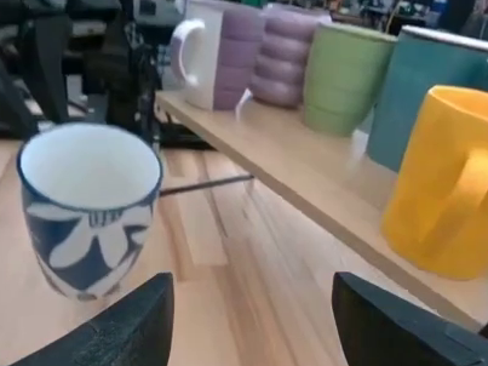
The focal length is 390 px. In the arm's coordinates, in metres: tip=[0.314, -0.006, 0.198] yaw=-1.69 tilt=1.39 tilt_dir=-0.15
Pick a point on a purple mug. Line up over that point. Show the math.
Purple mug: pixel (217, 36)
Going straight down, the gripper lands: below the picture
Error right in the picture ≈ -0.020 m
Error up in the picture ≈ 0.332 m
Picture right, in the arm's axes = (cos(yaw), sin(yaw)) = (cos(-1.69), sin(-1.69)) = (-0.119, -0.993)
Picture up, in the arm's axes = (-sin(yaw), cos(yaw)) = (0.993, -0.119)
Move = error right × picture right + error up × picture up = -0.020 × (-0.119, -0.993) + 0.332 × (0.993, -0.119) = (0.332, -0.020) m
Target = tip + move = (0.314, -0.006) + (0.332, -0.020) = (0.646, -0.026) m
Distance to move = √(0.332² + (-0.020)²) = 0.333 m
Lined up already (within 0.02 m)? 0.333 ≥ 0.02, so no
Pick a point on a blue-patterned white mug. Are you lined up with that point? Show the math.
Blue-patterned white mug: pixel (87, 166)
Going straight down, the gripper lands: below the picture
Error right in the picture ≈ -0.093 m
Error up in the picture ≈ 0.156 m
Picture right, in the arm's axes = (cos(yaw), sin(yaw)) = (cos(-1.69), sin(-1.69)) = (-0.119, -0.993)
Picture up, in the arm's axes = (-sin(yaw), cos(yaw)) = (0.993, -0.119)
Move = error right × picture right + error up × picture up = -0.093 × (-0.119, -0.993) + 0.156 × (0.993, -0.119) = (0.166, 0.074) m
Target = tip + move = (0.314, -0.006) + (0.166, 0.074) = (0.480, 0.068) m
Distance to move = √(0.166² + 0.074²) = 0.182 m
Lined up (within 0.02 m)? 0.182 ≥ 0.02, so no
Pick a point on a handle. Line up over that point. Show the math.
Handle: pixel (481, 167)
Going straight down, the gripper lands: below the picture
Error right in the picture ≈ 0.113 m
Error up in the picture ≈ 0.089 m
Picture right, in the arm's axes = (cos(yaw), sin(yaw)) = (cos(-1.69), sin(-1.69)) = (-0.119, -0.993)
Picture up, in the arm's axes = (-sin(yaw), cos(yaw)) = (0.993, -0.119)
Move = error right × picture right + error up × picture up = 0.113 × (-0.119, -0.993) + 0.089 × (0.993, -0.119) = (0.075, -0.123) m
Target = tip + move = (0.314, -0.006) + (0.075, -0.123) = (0.389, -0.129) m
Distance to move = √(0.075² + (-0.123)²) = 0.144 m
Lined up already (within 0.02 m)? 0.144 ≥ 0.02, so no
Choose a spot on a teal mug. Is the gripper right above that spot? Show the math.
Teal mug: pixel (437, 58)
Going straight down, the gripper lands: below the picture
Error right in the picture ≈ 0.159 m
Error up in the picture ≈ 0.253 m
Picture right, in the arm's axes = (cos(yaw), sin(yaw)) = (cos(-1.69), sin(-1.69)) = (-0.119, -0.993)
Picture up, in the arm's axes = (-sin(yaw), cos(yaw)) = (0.993, -0.119)
Move = error right × picture right + error up × picture up = 0.159 × (-0.119, -0.993) + 0.253 × (0.993, -0.119) = (0.232, -0.188) m
Target = tip + move = (0.314, -0.006) + (0.232, -0.188) = (0.546, -0.194) m
Distance to move = √(0.232² + (-0.188)²) = 0.299 m
Lined up (within 0.02 m)? 0.299 ≥ 0.02, so no
